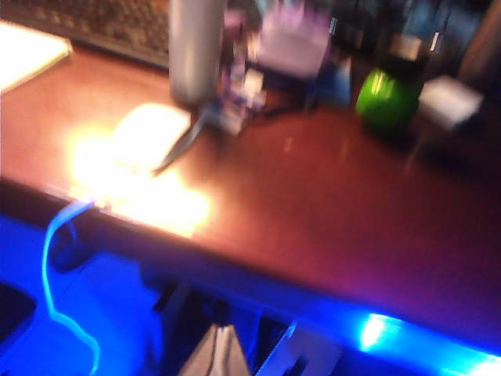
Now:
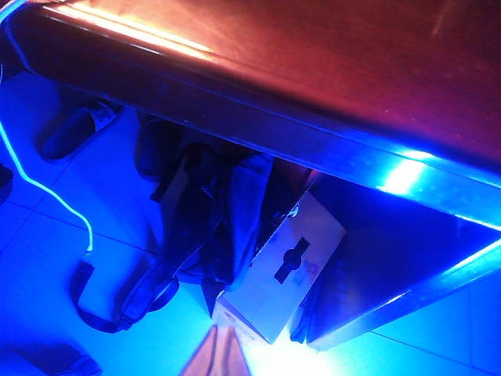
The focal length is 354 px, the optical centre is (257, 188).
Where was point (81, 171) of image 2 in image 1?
[90, 281]
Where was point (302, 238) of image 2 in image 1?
[300, 358]
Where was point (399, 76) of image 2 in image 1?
[354, 255]
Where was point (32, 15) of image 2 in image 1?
[89, 213]
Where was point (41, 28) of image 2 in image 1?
[94, 221]
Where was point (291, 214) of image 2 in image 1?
[287, 334]
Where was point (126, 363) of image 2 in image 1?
out of view
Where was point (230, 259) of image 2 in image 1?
out of view
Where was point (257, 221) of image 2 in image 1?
[255, 342]
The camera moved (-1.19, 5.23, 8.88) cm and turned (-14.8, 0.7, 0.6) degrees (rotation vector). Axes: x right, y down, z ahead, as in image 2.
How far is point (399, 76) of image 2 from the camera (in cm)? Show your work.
Same point in image 1: (354, 255)
Lens distortion: small
Corrected for the turn = (354, 255) rotated by (14.8, -0.7, -0.6) degrees = (348, 162)
Disparity in y = 162 - 76 = 86 px
Pixels from centre = 162 - 188 = -26 px
Depth = (focal length · move down - pixels from centre · move ahead) / disparity = (354 · 5.23 - (-26) · 8.88) / 86 = (1851.42 - (-230.88)) / 86 = 2082.3 / 86 = 24.2 cm
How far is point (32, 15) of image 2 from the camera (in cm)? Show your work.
Same point in image 1: (89, 213)
Lens distortion: small
Corrected for the turn = (89, 213) rotated by (14.8, -0.7, -0.6) degrees = (81, 122)
Disparity in y = 122 - 15 = 107 px
Pixels from centre = 122 - 188 = -66 px
Depth = (focal length · move down - pixels from centre · move ahead) / disparity = (354 · 5.23 - (-66) · 8.88) / 107 = (1851.42 - (-586.08)) / 107 = 2437.5 / 107 = 22.8 cm
